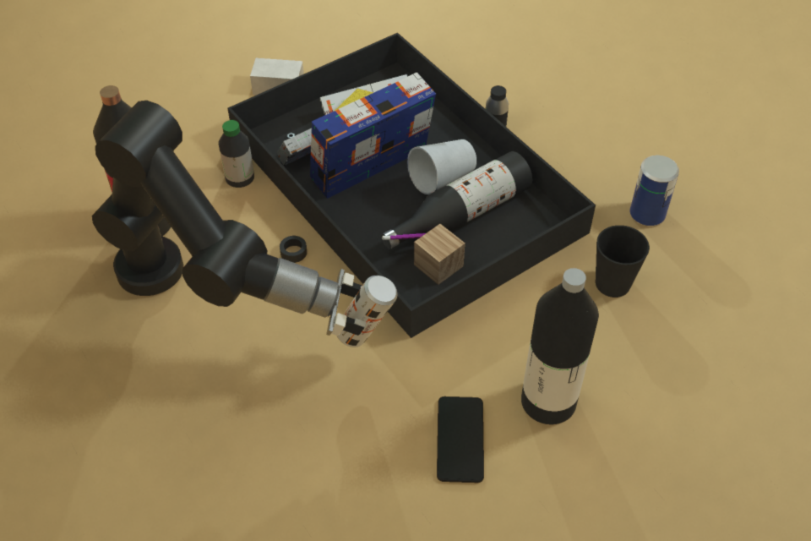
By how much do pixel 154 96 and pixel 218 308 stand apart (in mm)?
578

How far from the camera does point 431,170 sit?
6.062 ft

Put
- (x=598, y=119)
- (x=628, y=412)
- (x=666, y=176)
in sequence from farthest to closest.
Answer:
1. (x=598, y=119)
2. (x=666, y=176)
3. (x=628, y=412)

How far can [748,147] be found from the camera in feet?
6.39

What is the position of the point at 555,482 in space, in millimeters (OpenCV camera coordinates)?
(224, 316, 1489)

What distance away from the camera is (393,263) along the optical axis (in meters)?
1.76

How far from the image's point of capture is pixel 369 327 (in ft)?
4.99

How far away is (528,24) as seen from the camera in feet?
7.20

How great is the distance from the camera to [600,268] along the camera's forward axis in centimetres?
167.0

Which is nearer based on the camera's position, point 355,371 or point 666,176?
point 355,371

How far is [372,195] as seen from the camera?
6.104ft

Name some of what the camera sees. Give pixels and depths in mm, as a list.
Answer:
- box (370, 134): 1775 mm
- cup (621, 251): 1713 mm

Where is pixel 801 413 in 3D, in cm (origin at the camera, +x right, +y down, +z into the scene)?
(62.2, 22.5, 156.5)

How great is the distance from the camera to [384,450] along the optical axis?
1522 mm

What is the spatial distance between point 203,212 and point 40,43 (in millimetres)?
949

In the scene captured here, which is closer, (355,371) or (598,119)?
(355,371)

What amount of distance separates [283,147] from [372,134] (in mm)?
189

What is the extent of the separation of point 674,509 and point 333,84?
1.07 meters
